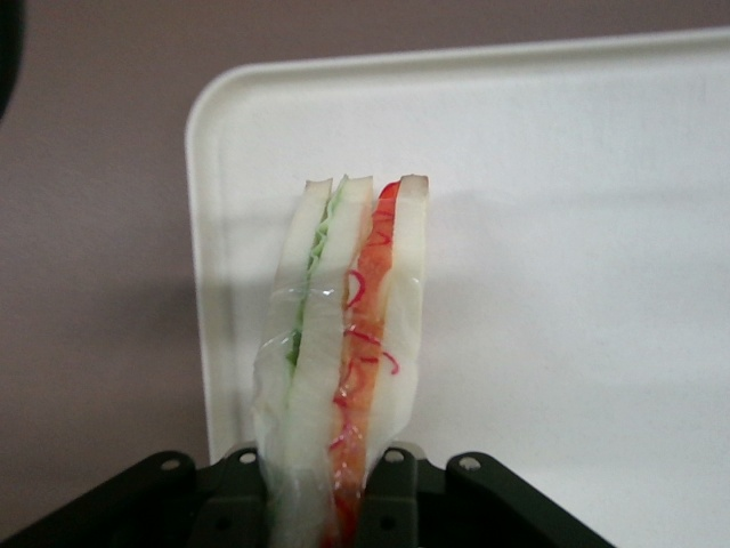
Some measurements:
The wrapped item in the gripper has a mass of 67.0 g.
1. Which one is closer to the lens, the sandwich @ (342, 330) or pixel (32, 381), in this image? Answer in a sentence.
Comparing the sandwich @ (342, 330) and pixel (32, 381), the smaller distance from the camera belongs to the sandwich @ (342, 330).
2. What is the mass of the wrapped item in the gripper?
Its mass is 67.0 g.
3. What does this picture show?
It shows a wrapped sandwich held by a black gripper over a white tray.
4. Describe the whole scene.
A black gripper holds a sandwich in clear wrapping, with white bread and green and orange-red fillings showing. Behind it is a white tray with rounded corners and a raised rim. The tray sits on a plain brownish surface.
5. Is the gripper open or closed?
Closed around an item
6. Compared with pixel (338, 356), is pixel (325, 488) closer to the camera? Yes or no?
Yes.
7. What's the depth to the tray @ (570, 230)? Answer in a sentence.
The camera sees the tray @ (570, 230) at a depth of 20.5 cm.
